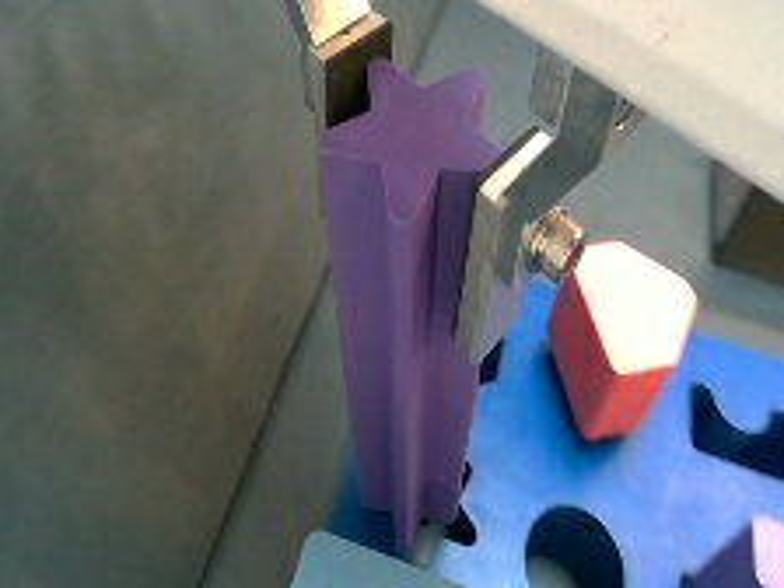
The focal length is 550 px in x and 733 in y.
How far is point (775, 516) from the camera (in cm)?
24.8
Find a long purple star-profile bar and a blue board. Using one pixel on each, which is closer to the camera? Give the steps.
Long purple star-profile bar: at (400, 180), depth ~ 11.6 cm
Blue board: at (666, 505), depth ~ 25.0 cm
Depths: 11.6 < 25.0
Closer to the camera: long purple star-profile bar
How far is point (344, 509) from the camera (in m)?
0.247
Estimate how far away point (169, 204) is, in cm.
28.7
